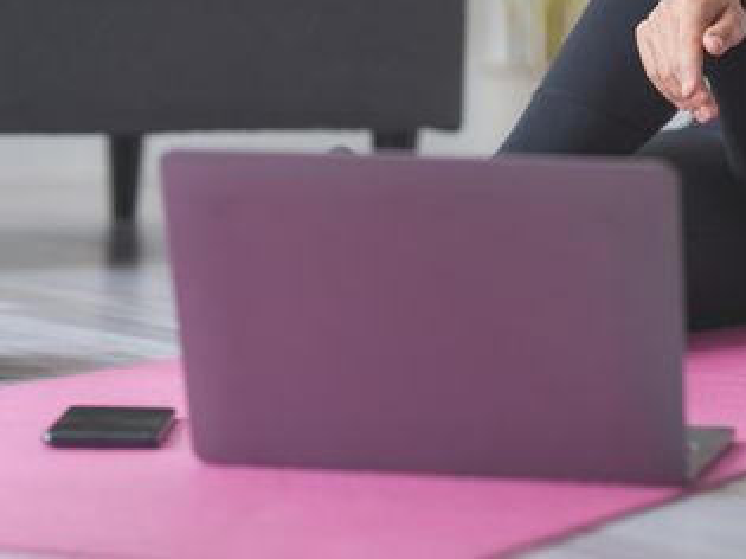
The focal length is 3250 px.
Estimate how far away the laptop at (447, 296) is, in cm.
193.1
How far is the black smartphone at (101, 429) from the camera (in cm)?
210.7
